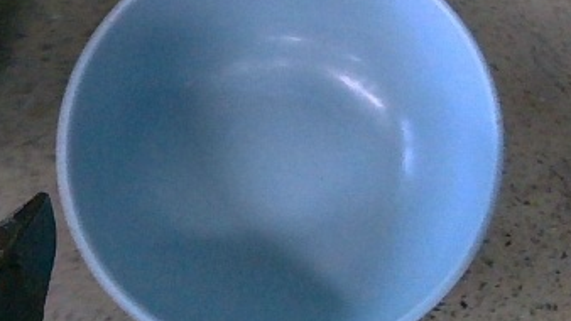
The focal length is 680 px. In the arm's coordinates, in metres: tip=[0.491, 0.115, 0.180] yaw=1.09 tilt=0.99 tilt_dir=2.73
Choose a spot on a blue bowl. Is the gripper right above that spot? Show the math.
Blue bowl: at (281, 125)
Spot straight below the gripper: (323, 309)
Offset right in the image ≈ -0.015 m
Offset up in the image ≈ 0.069 m
Image right, in the arm's axes = (cos(yaw), sin(yaw)) = (cos(1.09), sin(1.09)) = (0.462, 0.887)
Image up, in the arm's axes = (-sin(yaw), cos(yaw)) = (-0.887, 0.462)
Move = offset right * image right + offset up * image up = -0.015 * (0.462, 0.887) + 0.069 * (-0.887, 0.462) = (-0.068, 0.019) m
New position = tip + move = (0.491, 0.115) + (-0.068, 0.019) = (0.423, 0.134) m
Distance to move = sqrt((-0.068)^2 + 0.019^2) = 0.071 m
Lined up (within 0.02 m)? 0.071 >= 0.02, so no
